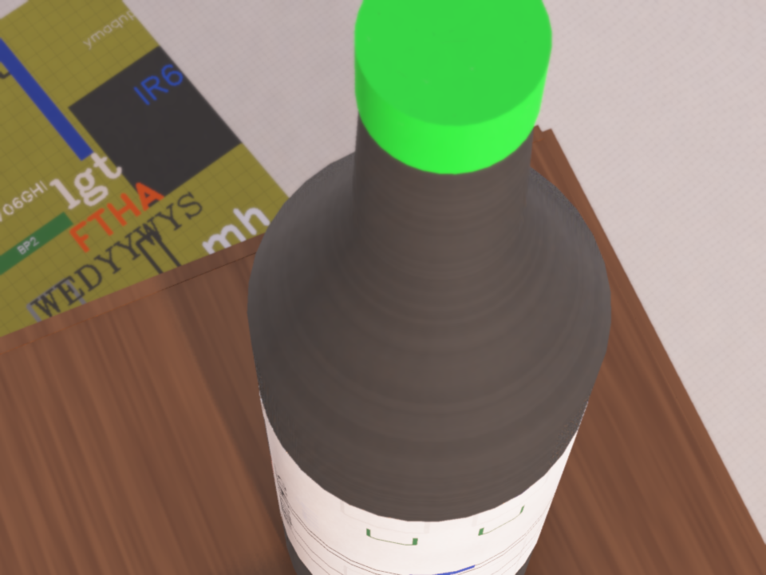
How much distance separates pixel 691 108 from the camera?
7.434ft

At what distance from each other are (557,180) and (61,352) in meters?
0.167

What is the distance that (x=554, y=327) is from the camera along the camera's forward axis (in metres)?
0.363

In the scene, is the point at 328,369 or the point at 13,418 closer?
the point at 328,369

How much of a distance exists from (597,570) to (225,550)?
111 millimetres

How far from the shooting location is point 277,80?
7.463 ft

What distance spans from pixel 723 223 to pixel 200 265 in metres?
1.685

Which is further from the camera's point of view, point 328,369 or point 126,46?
point 126,46

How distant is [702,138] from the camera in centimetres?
225.2

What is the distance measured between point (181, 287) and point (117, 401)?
42 millimetres

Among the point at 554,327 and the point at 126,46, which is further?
the point at 126,46

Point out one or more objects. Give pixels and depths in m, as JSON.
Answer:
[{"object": "bottle", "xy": [428, 307], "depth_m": 0.341}]

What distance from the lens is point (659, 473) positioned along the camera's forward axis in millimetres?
570

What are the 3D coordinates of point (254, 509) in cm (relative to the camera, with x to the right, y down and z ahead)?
(-3.9, 6.7, 56.5)

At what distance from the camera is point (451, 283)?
0.336m

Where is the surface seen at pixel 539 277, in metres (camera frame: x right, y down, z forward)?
(0.029, -0.002, 0.352)

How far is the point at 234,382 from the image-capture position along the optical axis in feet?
1.900

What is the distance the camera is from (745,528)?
0.564 metres
